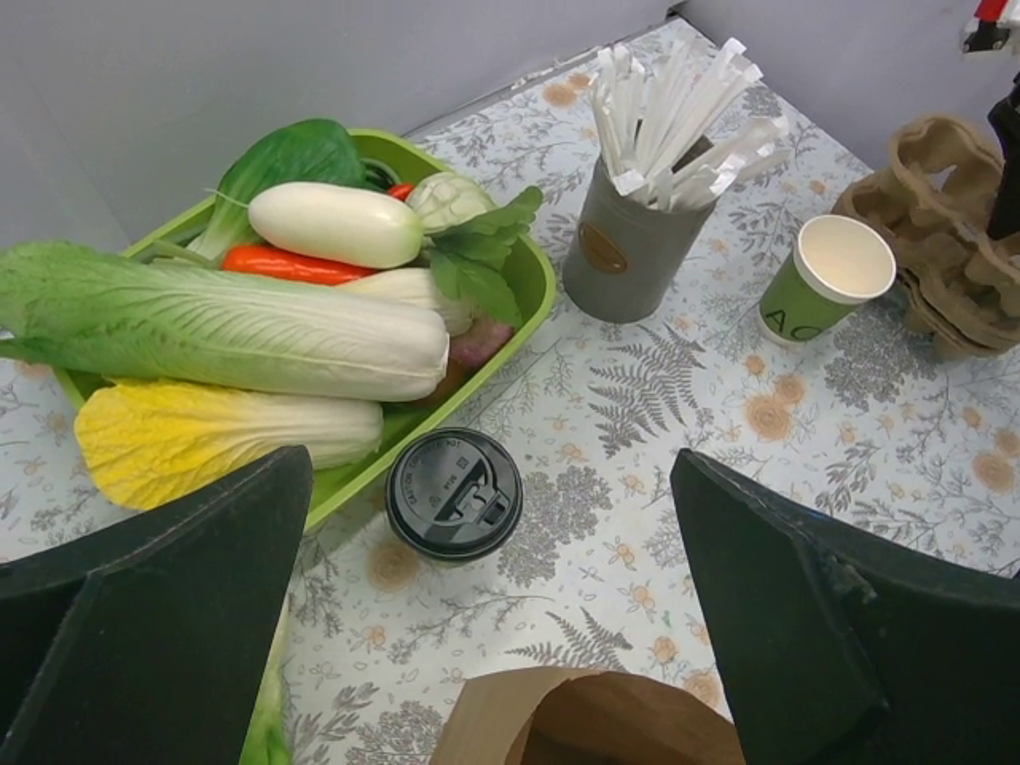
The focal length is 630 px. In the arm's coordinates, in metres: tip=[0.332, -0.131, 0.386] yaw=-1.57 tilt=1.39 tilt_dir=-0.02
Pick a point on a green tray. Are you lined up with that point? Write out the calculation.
Green tray: at (529, 271)
Going straight down, the gripper lands at: (442, 647)
Error right in the picture ≈ 0.059 m
Error up in the picture ≈ 0.296 m
Picture right, in the arm's axes = (cos(yaw), sin(yaw)) = (cos(-1.57), sin(-1.57)) = (0.001, -1.000)
Picture up, in the arm's axes = (-sin(yaw), cos(yaw)) = (1.000, 0.001)
Move = error right × picture right + error up × picture up = 0.059 × (0.001, -1.000) + 0.296 × (1.000, 0.001) = (0.296, -0.059) m
Target = tip + move = (0.332, -0.131) + (0.296, -0.059) = (0.628, -0.190) m
Length of the move = √(0.296² + (-0.059)²) = 0.302 m
Lined up (within 0.02 m)? 0.302 ≥ 0.02, so no
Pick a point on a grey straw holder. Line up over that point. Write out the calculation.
Grey straw holder: at (628, 247)
Going straight down, the gripper lands at: (442, 647)
Error right in the picture ≈ 0.136 m
Error up in the picture ≈ 0.297 m
Picture right, in the arm's axes = (cos(yaw), sin(yaw)) = (cos(-1.57), sin(-1.57)) = (0.001, -1.000)
Picture up, in the arm's axes = (-sin(yaw), cos(yaw)) = (1.000, 0.001)
Move = error right × picture right + error up × picture up = 0.136 × (0.001, -1.000) + 0.297 × (1.000, 0.001) = (0.297, -0.136) m
Target = tip + move = (0.332, -0.131) + (0.297, -0.136) = (0.629, -0.267) m
Length of the move = √(0.297² + (-0.136)²) = 0.327 m
Lined up before moving (within 0.02 m)? 0.327 ≥ 0.02, so no
